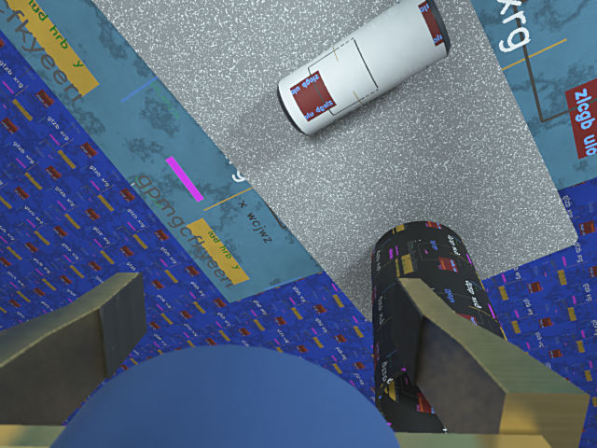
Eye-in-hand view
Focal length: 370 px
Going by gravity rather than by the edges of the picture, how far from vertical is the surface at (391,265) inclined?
1°.

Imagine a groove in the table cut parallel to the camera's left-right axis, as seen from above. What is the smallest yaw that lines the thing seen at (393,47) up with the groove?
33°.

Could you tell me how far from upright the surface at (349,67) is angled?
70°.

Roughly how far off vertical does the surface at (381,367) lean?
0°.

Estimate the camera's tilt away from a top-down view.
34°.

